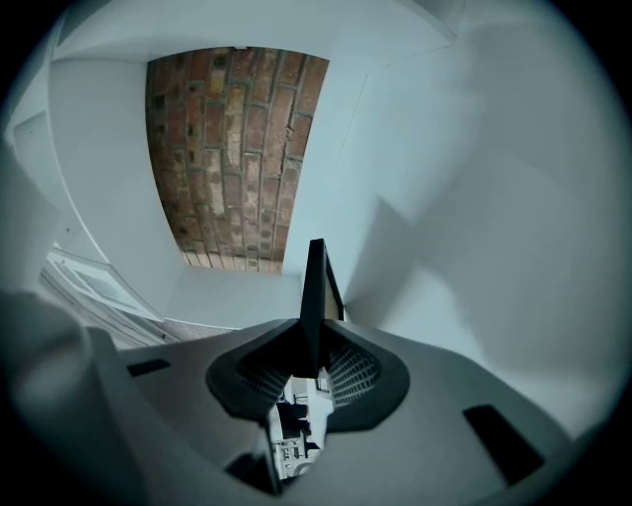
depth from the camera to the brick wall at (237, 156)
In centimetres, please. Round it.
35
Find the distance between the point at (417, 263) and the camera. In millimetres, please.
118
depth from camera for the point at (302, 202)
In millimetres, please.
406
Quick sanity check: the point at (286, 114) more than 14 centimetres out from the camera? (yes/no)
Yes
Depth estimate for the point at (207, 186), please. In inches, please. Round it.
15
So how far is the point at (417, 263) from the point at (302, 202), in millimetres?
350
